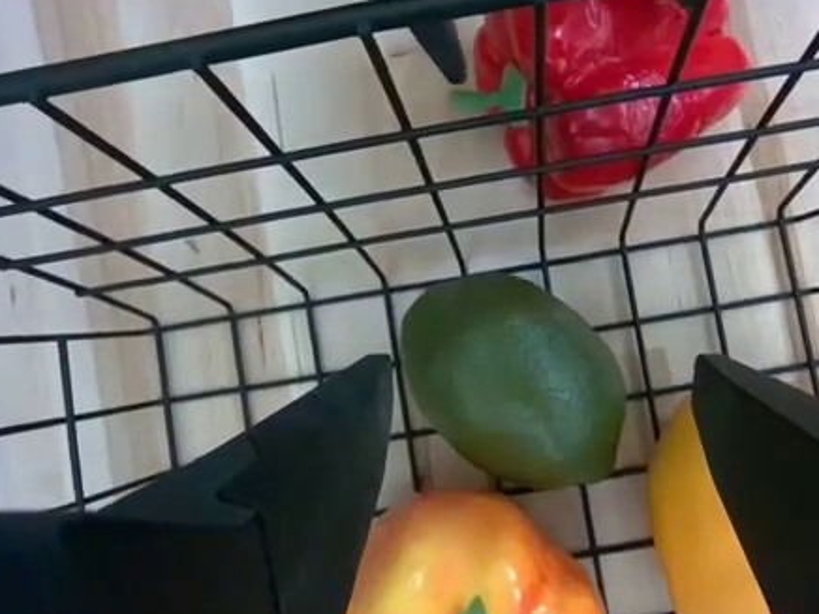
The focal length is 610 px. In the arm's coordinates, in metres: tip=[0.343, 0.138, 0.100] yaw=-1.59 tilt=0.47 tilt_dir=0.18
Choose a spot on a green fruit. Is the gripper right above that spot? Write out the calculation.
Green fruit: at (513, 380)
Where the gripper would land: (559, 370)
Gap right in the image ≈ -0.012 m
Gap up in the image ≈ -0.002 m
Image right, in the arm's axes = (cos(yaw), sin(yaw)) = (cos(-1.59), sin(-1.59)) = (-0.019, -1.000)
Image up, in the arm's axes = (-sin(yaw), cos(yaw)) = (1.000, -0.019)
Move = gap right × image right + gap up × image up = -0.012 × (-0.019, -1.000) + (-0.002) × (1.000, -0.019) = (-0.002, 0.012) m
New position = tip + move = (0.343, 0.138) + (-0.002, 0.012) = (0.341, 0.150) m
Length of the move = √((-0.002)² + 0.012²) = 0.012 m
Lined up (within 0.02 m)? 0.012 < 0.02, so yes
